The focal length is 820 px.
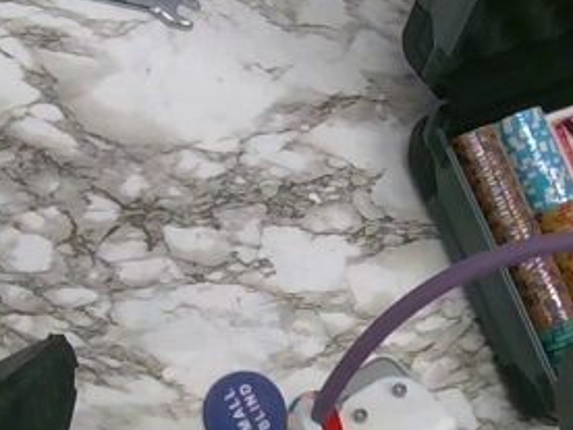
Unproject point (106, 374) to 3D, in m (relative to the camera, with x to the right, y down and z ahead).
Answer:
(-0.094, 0.084, 0.431)

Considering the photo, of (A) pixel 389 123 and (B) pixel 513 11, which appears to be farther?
(A) pixel 389 123

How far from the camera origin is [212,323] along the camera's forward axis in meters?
0.462

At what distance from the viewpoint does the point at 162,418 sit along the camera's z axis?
1.424 ft

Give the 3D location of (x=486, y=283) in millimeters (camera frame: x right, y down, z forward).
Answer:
(127, 43, 504)

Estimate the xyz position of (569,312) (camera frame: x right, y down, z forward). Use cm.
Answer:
(18.0, 6.2, 50.2)

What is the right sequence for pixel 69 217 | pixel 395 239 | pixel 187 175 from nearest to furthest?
1. pixel 69 217
2. pixel 187 175
3. pixel 395 239

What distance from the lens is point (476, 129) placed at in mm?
521

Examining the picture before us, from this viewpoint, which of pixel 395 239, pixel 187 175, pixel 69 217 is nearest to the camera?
pixel 69 217

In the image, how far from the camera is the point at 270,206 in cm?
49.9

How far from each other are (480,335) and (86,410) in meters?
0.255

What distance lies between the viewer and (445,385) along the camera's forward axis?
50.6 centimetres

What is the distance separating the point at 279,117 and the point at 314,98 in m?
0.031

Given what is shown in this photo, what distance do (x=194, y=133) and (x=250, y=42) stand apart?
0.078 metres

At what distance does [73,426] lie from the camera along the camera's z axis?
0.416 m

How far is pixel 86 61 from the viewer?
48.3cm

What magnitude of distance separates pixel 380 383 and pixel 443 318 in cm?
21.8

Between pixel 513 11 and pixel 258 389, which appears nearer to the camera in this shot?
pixel 258 389

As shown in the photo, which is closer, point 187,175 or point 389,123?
point 187,175

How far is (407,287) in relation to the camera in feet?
1.698

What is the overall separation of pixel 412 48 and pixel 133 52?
6.62 inches

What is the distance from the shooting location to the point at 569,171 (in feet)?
1.855

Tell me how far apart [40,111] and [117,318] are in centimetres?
12.3
